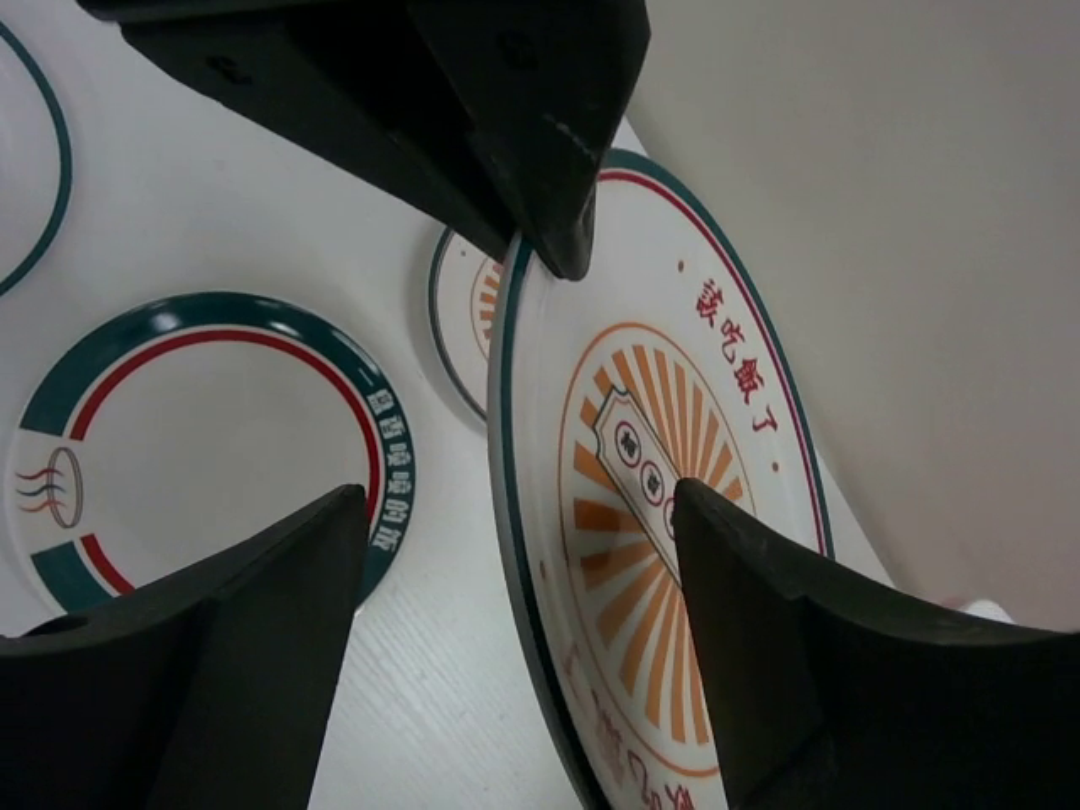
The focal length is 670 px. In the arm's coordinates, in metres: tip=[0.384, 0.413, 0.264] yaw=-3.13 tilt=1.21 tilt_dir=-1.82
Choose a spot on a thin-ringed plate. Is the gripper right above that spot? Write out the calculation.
Thin-ringed plate: at (36, 144)
Going straight down, the gripper lands at: (519, 495)
Error right in the picture: about -0.124 m
Error up in the picture: about 0.175 m
Picture right, in the arm's axes = (cos(yaw), sin(yaw)) = (cos(-3.13), sin(-3.13)) = (-1.000, -0.012)
Picture up, in the arm's axes = (-sin(yaw), cos(yaw)) = (0.012, -1.000)
Move = error right * picture right + error up * picture up = -0.124 * (-1.000, -0.012) + 0.175 * (0.012, -1.000) = (0.126, -0.174) m
Target = tip + move = (0.384, 0.413) + (0.126, -0.174) = (0.510, 0.239) m
Distance to move = sqrt(0.126^2 + (-0.174)^2) = 0.215 m
Lined up (within 0.02 m)? 0.215 >= 0.02, so no
